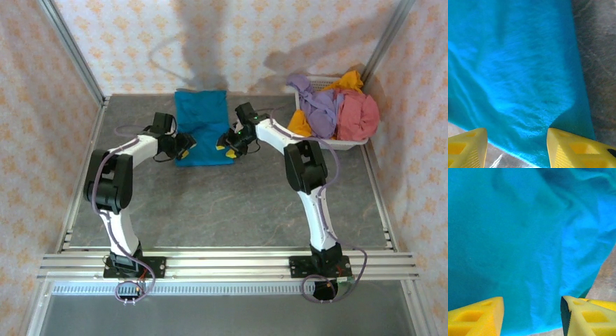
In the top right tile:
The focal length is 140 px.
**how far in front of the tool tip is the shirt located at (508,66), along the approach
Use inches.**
0.7 inches

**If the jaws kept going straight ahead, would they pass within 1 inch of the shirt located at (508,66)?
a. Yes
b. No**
b

